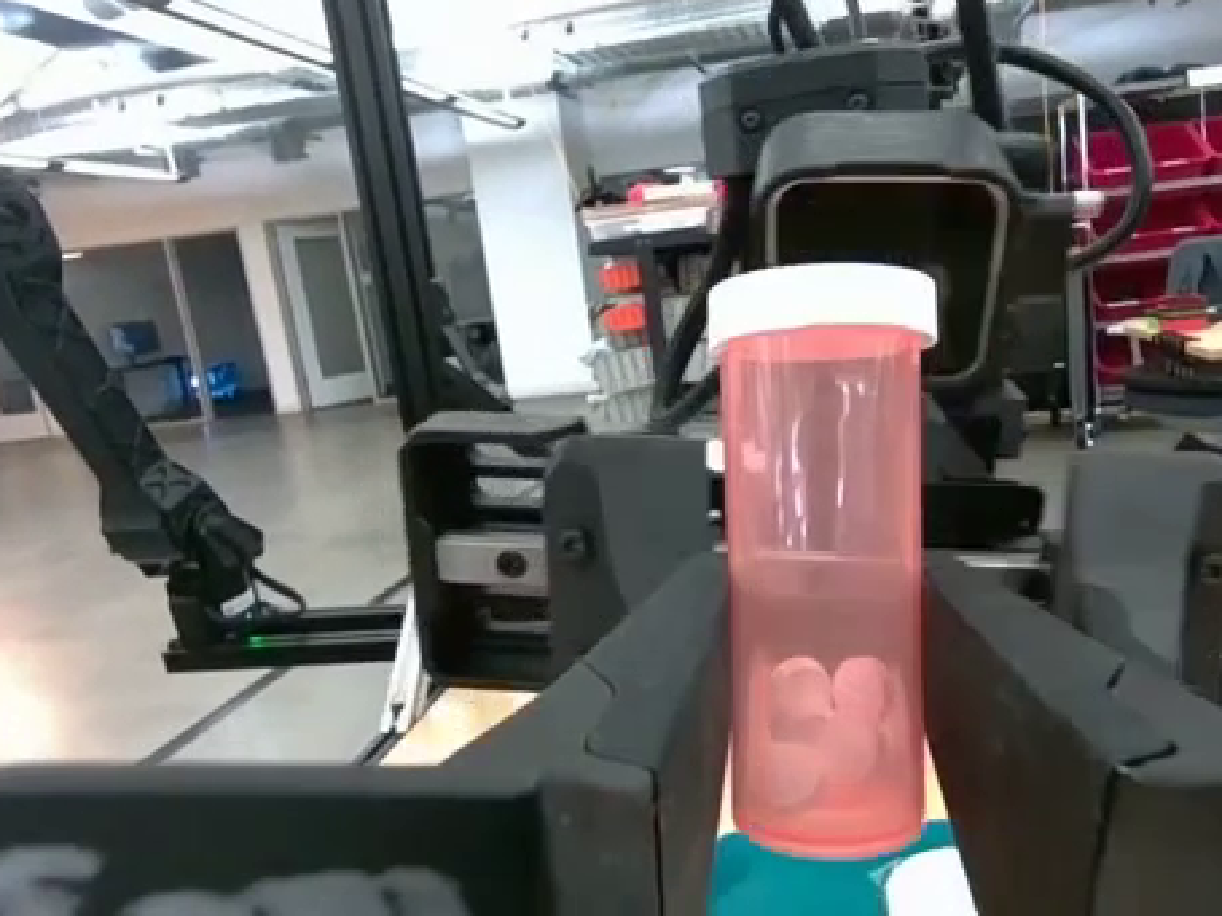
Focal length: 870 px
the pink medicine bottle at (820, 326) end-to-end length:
6 cm
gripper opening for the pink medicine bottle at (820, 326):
2 cm
